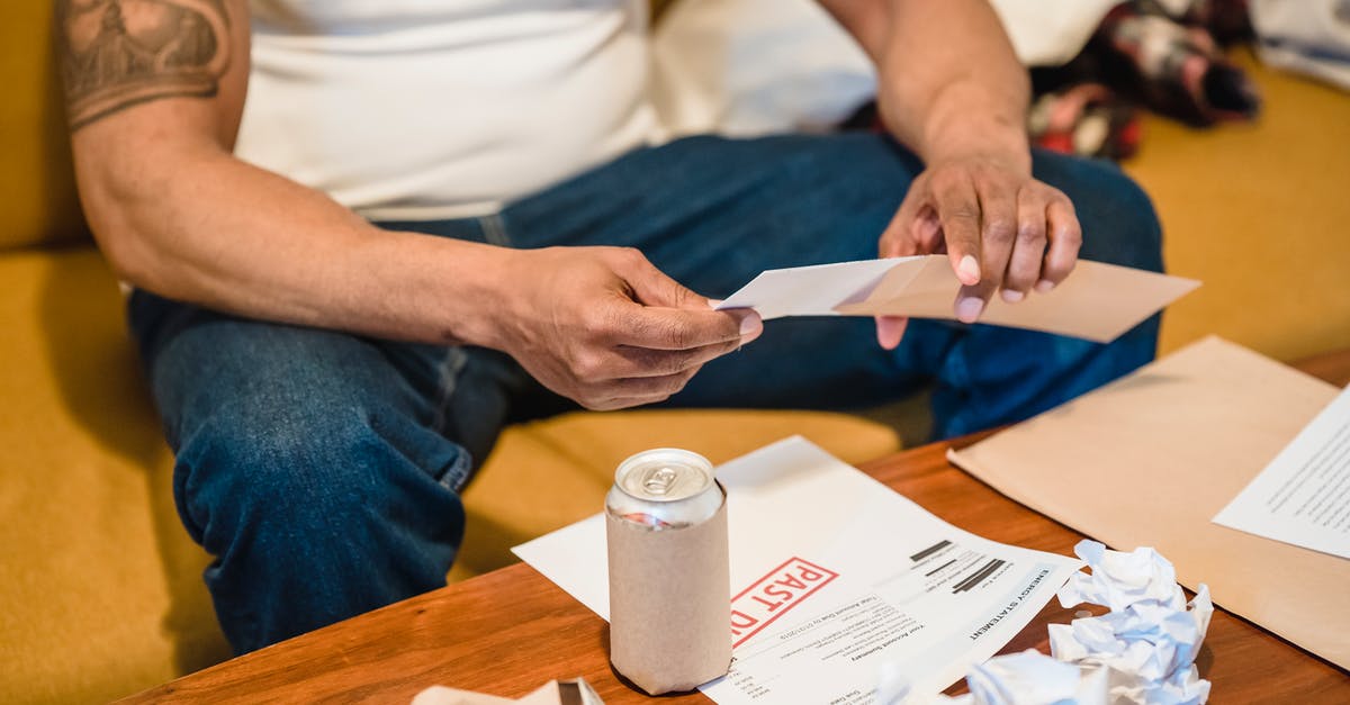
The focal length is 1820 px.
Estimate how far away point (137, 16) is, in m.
1.101
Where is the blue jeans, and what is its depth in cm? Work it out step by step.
Location: (420, 416)
Edges: (177, 481), (1141, 197)
Apparent span = sqrt((1141 - 177)^2 + (481 - 197)^2) = 1005 px
Real span: about 64.2 cm
Depth = focal length * real span / apparent span = 1820 * 64.2 / 1005 = 116.3 cm
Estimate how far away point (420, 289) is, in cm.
104.8
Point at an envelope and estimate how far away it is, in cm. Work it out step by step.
Location: (936, 296)
Edges: (725, 300), (1199, 283)
Apparent span = sqrt((1199 - 725)^2 + (300 - 283)^2) = 474 px
Real span: about 26.7 cm
Depth = focal length * real span / apparent span = 1820 * 26.7 / 474 = 102.5 cm
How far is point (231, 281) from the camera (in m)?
1.072
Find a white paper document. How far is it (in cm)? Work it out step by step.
Location: (838, 584)
Edges: (519, 548), (1053, 596)
Apparent span = sqrt((1053 - 519)^2 + (596 - 548)^2) = 536 px
Real span: about 27.5 cm
Depth = focal length * real span / apparent span = 1820 * 27.5 / 536 = 93.4 cm
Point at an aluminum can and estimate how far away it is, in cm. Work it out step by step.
Location: (667, 570)
Edges: (664, 449), (673, 689)
Apparent span = sqrt((673 - 664)^2 + (689 - 449)^2) = 240 px
Real span: about 10.9 cm
Depth = focal length * real span / apparent span = 1820 * 10.9 / 240 = 82.7 cm
